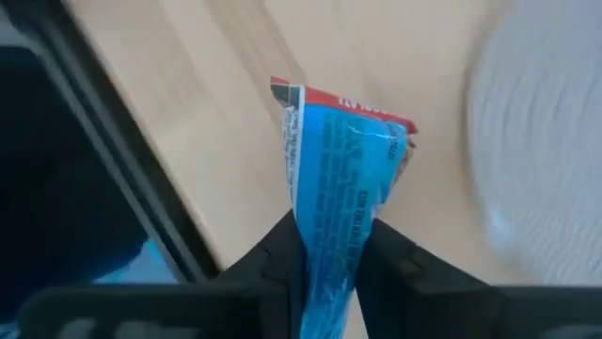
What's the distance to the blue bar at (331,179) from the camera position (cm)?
7.3 centimeters.

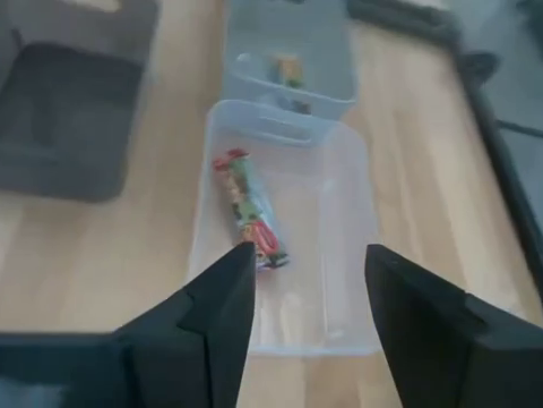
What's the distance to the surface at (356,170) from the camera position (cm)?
34.4 centimeters.

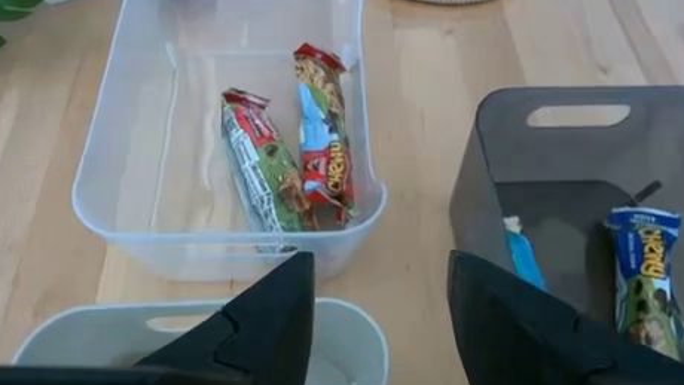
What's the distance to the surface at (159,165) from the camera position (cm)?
30.6 centimeters.

